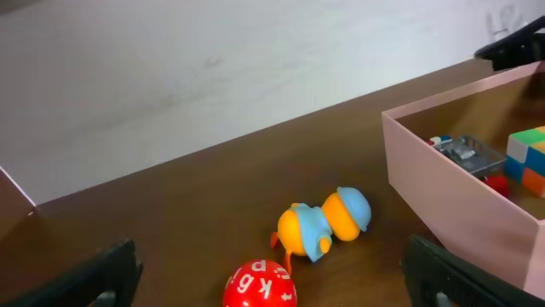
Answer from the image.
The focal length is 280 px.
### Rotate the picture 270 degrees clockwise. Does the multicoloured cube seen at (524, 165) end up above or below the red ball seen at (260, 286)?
Above.

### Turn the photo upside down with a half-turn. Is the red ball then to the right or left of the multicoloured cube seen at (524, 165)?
Right.

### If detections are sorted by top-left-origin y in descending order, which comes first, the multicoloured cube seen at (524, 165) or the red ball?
The red ball.

